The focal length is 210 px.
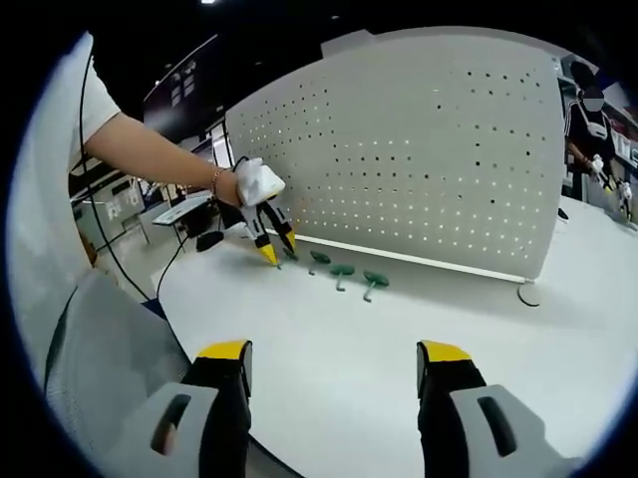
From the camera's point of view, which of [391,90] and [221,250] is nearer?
[391,90]

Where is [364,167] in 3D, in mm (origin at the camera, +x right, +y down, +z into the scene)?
(55, -127, 328)

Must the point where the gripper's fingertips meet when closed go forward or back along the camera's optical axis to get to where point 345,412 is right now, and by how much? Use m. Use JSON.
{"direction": "forward", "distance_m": 0.028}

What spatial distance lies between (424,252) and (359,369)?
225 millimetres

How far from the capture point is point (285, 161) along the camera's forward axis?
1.376 ft

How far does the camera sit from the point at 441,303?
0.853ft

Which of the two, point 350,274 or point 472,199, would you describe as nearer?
point 472,199

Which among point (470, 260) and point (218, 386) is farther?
point (470, 260)

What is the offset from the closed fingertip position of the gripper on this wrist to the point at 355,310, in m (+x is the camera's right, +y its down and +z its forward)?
(0.023, 0.036, 0.155)

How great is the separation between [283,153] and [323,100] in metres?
0.152

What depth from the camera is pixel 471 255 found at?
287mm

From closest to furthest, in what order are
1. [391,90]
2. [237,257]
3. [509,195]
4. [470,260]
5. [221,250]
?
[509,195]
[391,90]
[470,260]
[237,257]
[221,250]

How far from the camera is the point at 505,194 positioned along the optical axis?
8.36 inches

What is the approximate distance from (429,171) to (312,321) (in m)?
0.270

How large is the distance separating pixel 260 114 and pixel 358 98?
244 millimetres

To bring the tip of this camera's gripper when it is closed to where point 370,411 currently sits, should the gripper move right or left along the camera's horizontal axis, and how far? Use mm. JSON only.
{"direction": "right", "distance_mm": 26}

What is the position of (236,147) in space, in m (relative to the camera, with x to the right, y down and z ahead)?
(-0.258, -0.266, 0.493)

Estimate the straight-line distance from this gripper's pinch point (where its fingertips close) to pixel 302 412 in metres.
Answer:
0.124

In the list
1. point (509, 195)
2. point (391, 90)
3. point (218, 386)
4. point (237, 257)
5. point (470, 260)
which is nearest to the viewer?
point (218, 386)

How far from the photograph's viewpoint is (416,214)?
1.034 ft

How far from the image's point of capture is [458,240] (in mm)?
291

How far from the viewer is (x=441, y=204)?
0.282 meters

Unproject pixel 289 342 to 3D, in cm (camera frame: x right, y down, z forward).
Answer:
(-5.3, 12.6, 24.8)

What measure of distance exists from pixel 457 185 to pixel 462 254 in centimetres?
11.3

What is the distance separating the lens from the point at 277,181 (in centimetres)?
35.0

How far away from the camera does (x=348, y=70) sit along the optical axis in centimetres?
24.9

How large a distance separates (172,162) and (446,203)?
45.2cm
